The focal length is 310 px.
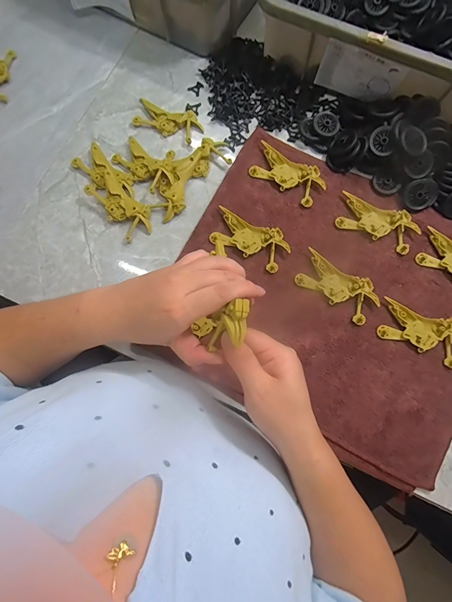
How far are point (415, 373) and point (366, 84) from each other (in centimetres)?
38.9

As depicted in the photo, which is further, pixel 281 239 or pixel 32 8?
pixel 32 8

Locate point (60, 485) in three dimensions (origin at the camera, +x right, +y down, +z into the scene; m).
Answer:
(-0.102, 0.113, 0.191)

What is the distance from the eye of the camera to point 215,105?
0.467 metres

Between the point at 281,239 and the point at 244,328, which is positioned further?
the point at 281,239

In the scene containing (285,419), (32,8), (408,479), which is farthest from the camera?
(32,8)

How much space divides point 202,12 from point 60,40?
0.821 feet

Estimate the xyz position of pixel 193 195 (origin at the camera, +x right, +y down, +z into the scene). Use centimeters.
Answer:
(-4.6, -14.7, 43.9)

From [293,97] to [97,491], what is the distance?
52.7 centimetres

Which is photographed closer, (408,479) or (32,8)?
(408,479)

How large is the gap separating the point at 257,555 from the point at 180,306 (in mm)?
181

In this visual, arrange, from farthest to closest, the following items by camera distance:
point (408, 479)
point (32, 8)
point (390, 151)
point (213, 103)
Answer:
point (32, 8) → point (213, 103) → point (390, 151) → point (408, 479)

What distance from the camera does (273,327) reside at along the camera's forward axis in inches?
15.29

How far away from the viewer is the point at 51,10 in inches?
20.36

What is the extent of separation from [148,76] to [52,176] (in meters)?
0.214

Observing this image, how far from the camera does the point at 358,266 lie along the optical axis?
405mm

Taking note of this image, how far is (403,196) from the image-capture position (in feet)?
1.367

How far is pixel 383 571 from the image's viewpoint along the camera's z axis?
27.7cm

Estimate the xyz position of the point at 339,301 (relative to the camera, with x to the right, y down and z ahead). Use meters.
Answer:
(0.140, 0.001, 0.388)

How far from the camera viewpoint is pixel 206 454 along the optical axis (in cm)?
25.1

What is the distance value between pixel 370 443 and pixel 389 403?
0.051m

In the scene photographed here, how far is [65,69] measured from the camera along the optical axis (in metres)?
0.490

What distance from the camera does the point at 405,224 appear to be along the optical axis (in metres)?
0.408
